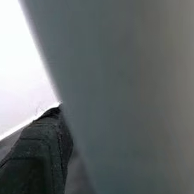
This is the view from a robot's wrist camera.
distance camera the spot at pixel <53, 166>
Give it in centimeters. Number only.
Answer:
7.5
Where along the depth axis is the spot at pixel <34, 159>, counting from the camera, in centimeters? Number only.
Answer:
6.8
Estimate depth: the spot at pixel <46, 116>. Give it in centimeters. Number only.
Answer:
8.7
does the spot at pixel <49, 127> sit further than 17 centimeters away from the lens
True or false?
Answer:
false
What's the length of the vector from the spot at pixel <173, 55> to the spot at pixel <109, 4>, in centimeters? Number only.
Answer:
1.8
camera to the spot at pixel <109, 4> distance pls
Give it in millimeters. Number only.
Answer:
60
